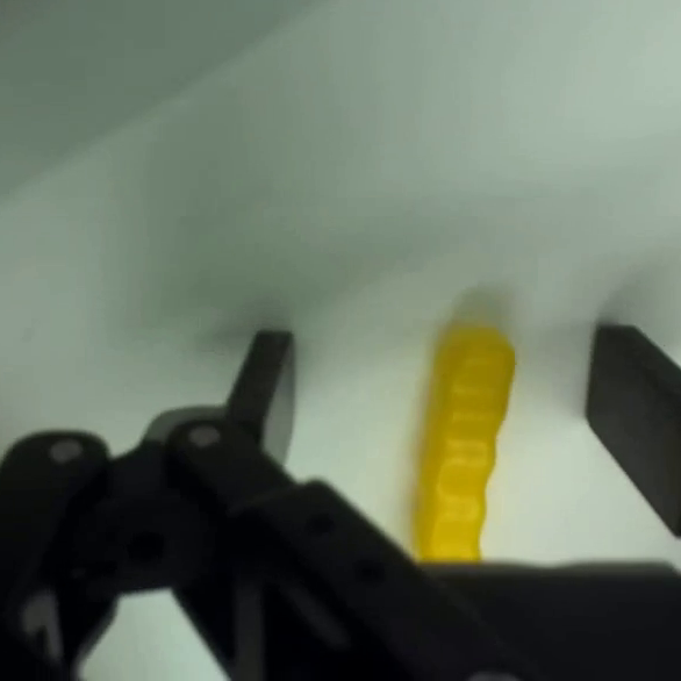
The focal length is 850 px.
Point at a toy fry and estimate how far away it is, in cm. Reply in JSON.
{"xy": [465, 437], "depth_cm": 16.5}
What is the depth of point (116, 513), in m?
0.11
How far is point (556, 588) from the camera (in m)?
0.09
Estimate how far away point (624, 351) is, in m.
0.16
